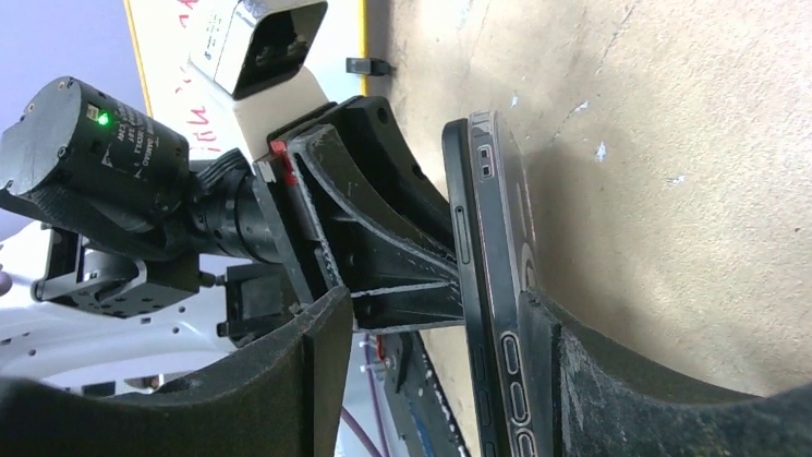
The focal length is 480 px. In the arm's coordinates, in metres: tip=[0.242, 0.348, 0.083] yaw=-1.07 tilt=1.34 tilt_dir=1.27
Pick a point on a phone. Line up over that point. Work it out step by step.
Phone: pixel (484, 161)
Where the gripper would land: (477, 291)
Gap right in the picture ≈ -0.001 m
Gap up in the picture ≈ 0.042 m
Picture right, in the arm's axes = (cos(yaw), sin(yaw)) = (cos(-1.07), sin(-1.07)) = (0.480, -0.877)
Picture up, in the arm's axes = (-sin(yaw), cos(yaw)) = (0.877, 0.480)
Move = gap right · picture right + gap up · picture up = -0.001 · (0.480, -0.877) + 0.042 · (0.877, 0.480) = (0.036, 0.021) m
Target = tip + move = (0.242, 0.348) + (0.036, 0.021) = (0.278, 0.369) m
Length of the move = √(0.036² + 0.021²) = 0.042 m
Already lined up (within 0.02 m)? 0.042 ≥ 0.02, so no
